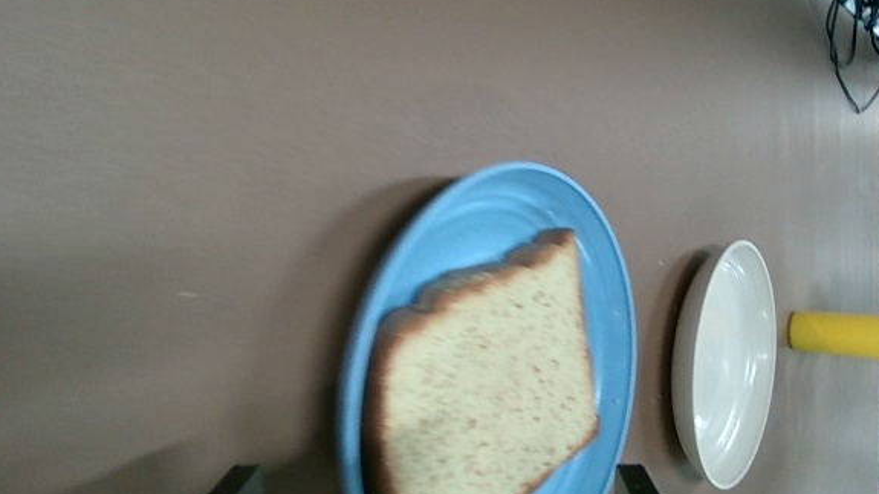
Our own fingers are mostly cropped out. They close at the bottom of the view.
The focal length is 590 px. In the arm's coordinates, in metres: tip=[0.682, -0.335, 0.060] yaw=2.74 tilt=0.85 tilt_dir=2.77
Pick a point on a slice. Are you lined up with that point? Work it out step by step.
Slice: pixel (482, 398)
Where the gripper would land if it went straight down: (337, 435)
Error right in the picture: about 0.072 m
Error up in the picture: about -0.004 m
Picture right, in the arm's axes = (cos(yaw), sin(yaw)) = (cos(2.74), sin(2.74)) = (-0.920, 0.391)
Picture up, in the arm's axes = (-sin(yaw), cos(yaw)) = (-0.391, -0.920)
Move = error right * picture right + error up * picture up = 0.072 * (-0.920, 0.391) + (-0.004) * (-0.391, -0.920) = (-0.065, 0.032) m
Goal = tip + move = (0.682, -0.335) + (-0.065, 0.032) = (0.617, -0.303) m
Distance to move = sqrt((-0.065)^2 + 0.032^2) = 0.072 m
Lined up (within 0.02 m)? 0.072 >= 0.02, so no
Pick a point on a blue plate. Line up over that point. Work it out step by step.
Blue plate: pixel (496, 208)
Where the gripper would land if it went straight down: (337, 435)
Error right in the picture: about 0.104 m
Error up in the picture: about 0.076 m
Picture right, in the arm's axes = (cos(yaw), sin(yaw)) = (cos(2.74), sin(2.74)) = (-0.920, 0.391)
Picture up, in the arm's axes = (-sin(yaw), cos(yaw)) = (-0.391, -0.920)
Move = error right * picture right + error up * picture up = 0.104 * (-0.920, 0.391) + 0.076 * (-0.391, -0.920) = (-0.125, -0.029) m
Goal = tip + move = (0.682, -0.335) + (-0.125, -0.029) = (0.557, -0.364) m
Distance to move = sqrt((-0.125)^2 + (-0.029)^2) = 0.128 m
Lined up before the move (within 0.02 m)? 0.128 >= 0.02, so no
